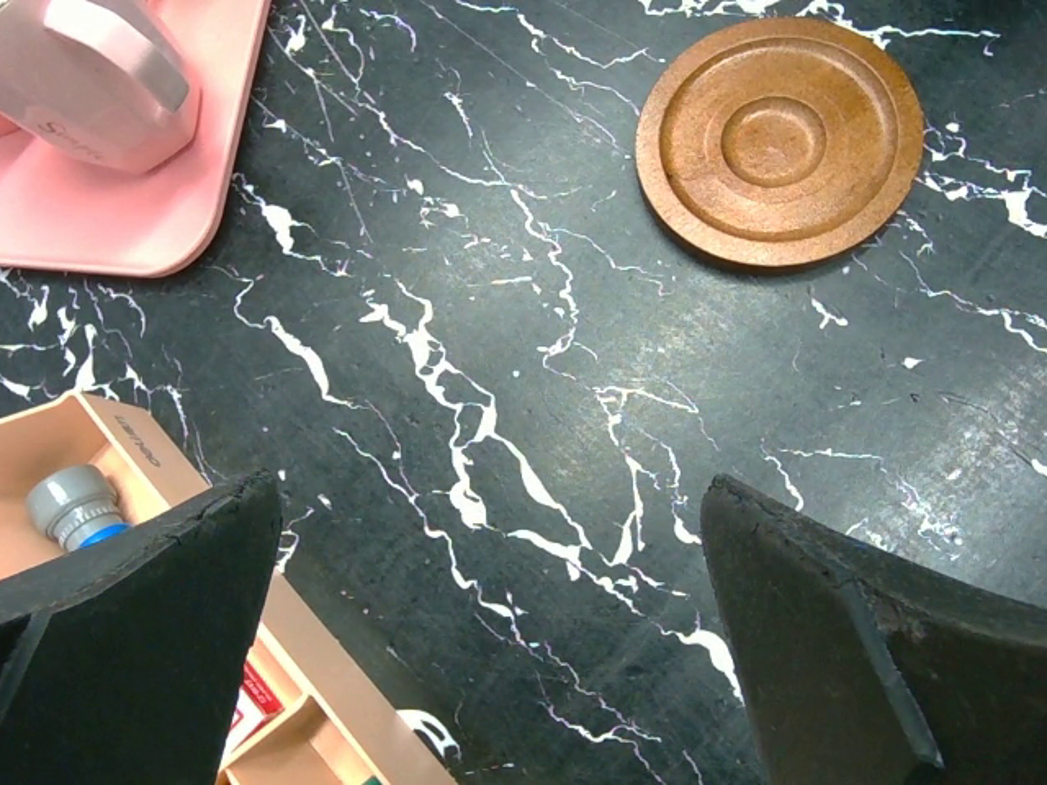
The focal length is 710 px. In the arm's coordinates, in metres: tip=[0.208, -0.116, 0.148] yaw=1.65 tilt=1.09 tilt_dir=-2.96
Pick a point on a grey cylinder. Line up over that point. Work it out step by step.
Grey cylinder: pixel (71, 502)
Going straight down, the gripper lands at: (559, 513)
Gap right in the picture ≈ -0.203 m
Gap up in the picture ≈ 0.004 m
Picture right, in the arm's axes = (cos(yaw), sin(yaw)) = (cos(1.65), sin(1.65)) = (-0.079, 0.997)
Picture up, in the arm's axes = (-sin(yaw), cos(yaw)) = (-0.997, -0.079)
Move = gap right × picture right + gap up × picture up = -0.203 × (-0.079, 0.997) + 0.004 × (-0.997, -0.079) = (0.012, -0.203) m
Target = tip + move = (0.208, -0.116) + (0.012, -0.203) = (0.220, -0.319) m
Length of the move = √(0.012² + (-0.203)²) = 0.203 m
Already lined up (within 0.02 m)? 0.203 ≥ 0.02, so no
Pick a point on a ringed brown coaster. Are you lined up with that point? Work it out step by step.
Ringed brown coaster: pixel (779, 130)
Going straight down, the gripper lands at: (559, 513)
Gap right in the picture ≈ 0.093 m
Gap up in the picture ≈ 0.153 m
Picture right, in the arm's axes = (cos(yaw), sin(yaw)) = (cos(1.65), sin(1.65)) = (-0.079, 0.997)
Picture up, in the arm's axes = (-sin(yaw), cos(yaw)) = (-0.997, -0.079)
Move = gap right × picture right + gap up × picture up = 0.093 × (-0.079, 0.997) + 0.153 × (-0.997, -0.079) = (-0.160, 0.081) m
Target = tip + move = (0.208, -0.116) + (-0.160, 0.081) = (0.048, -0.035) m
Length of the move = √((-0.160)² + 0.081²) = 0.179 m
Lined up (within 0.02 m)? 0.179 ≥ 0.02, so no
